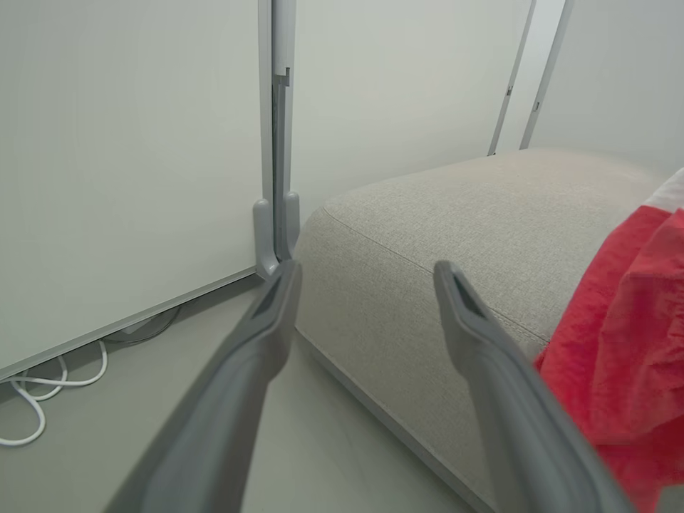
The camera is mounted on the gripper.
[INFO] true distance pixel x=675, y=476 to pixel x=437, y=107 (cm): 103.7
[INFO] farther from lens, pixel x=682, y=412 or pixel x=389, y=493: pixel x=389, y=493
[INFO] depth to pixel x=328, y=209 (cm): 52.5
[INFO] farther of pixel x=16, y=359 and pixel x=437, y=107: pixel x=437, y=107
[INFO] pixel x=675, y=476 observed depth (cm): 16.6
[INFO] direct distance pixel x=389, y=493–pixel x=328, y=209 (cm): 42.2
[INFO] 3D distance between pixel x=16, y=359 and pixel x=682, y=412 (cm): 77.9
